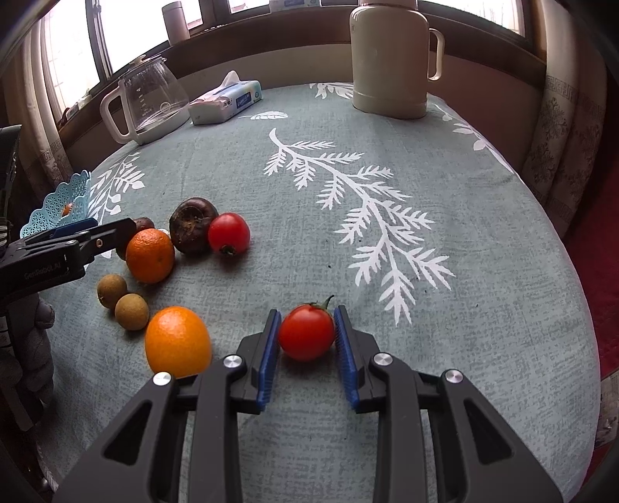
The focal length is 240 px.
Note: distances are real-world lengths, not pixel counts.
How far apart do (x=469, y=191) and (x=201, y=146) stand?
0.330m

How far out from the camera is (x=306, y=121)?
287 millimetres

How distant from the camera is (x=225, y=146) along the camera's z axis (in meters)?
0.274

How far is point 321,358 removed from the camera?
0.111m

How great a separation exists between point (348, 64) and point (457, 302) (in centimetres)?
60.9

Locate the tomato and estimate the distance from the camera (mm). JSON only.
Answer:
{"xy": [306, 337], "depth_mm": 100}

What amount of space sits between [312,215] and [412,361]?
11.9 centimetres

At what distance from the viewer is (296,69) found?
0.474 metres

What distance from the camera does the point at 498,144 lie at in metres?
0.522

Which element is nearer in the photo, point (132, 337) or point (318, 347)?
point (318, 347)

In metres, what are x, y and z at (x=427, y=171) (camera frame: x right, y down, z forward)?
(0.114, -0.080, 0.196)

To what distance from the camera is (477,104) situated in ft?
1.481

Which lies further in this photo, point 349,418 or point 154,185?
point 154,185

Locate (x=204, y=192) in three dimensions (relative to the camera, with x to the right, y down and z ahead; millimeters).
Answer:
(-104, -64, 217)

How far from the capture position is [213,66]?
46.3 cm

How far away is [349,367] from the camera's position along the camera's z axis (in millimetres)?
76
